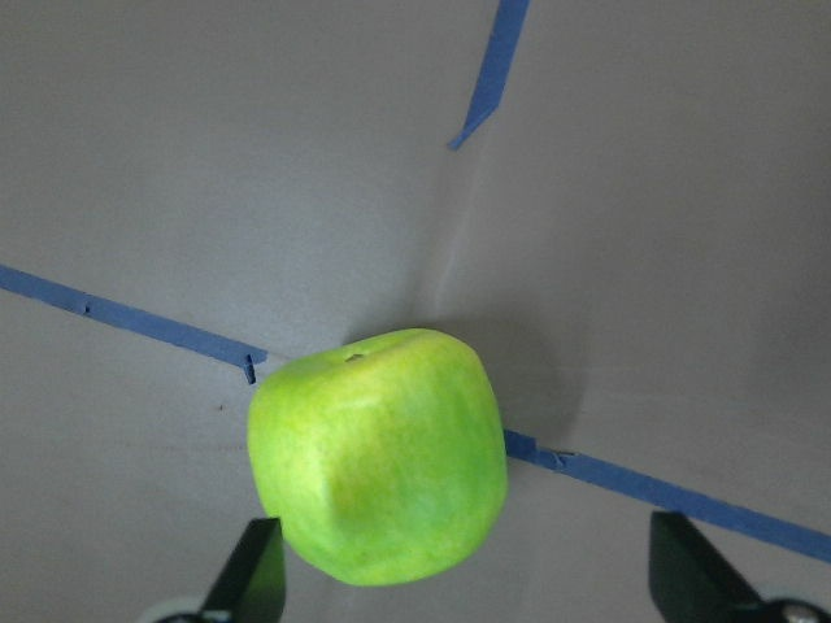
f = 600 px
the apple lateral side vs the fingertips	left
the apple z-depth	0.155 m
the apple vertical offset from gripper line, end-effector frame	up by 0.025 m
